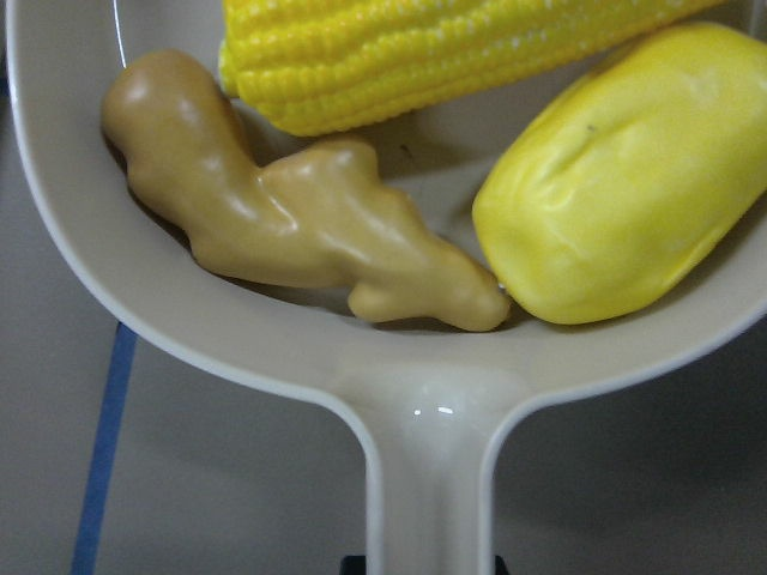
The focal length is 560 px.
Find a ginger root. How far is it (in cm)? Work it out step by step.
Pixel: (309, 221)
Endpoints: (102, 116), (508, 314)
Size in pixels = sqrt((508 - 102)^2 + (314 - 116)^2) = 452 px
True size ≈ 13.1 cm
Distance = focal length * true size / size in pixels = 560 * 13.1 / 452 = 16.2 cm
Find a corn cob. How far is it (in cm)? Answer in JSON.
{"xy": [324, 66], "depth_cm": 14.2}
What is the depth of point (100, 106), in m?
0.169
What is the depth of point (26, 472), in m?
0.238
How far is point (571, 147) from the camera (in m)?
0.138
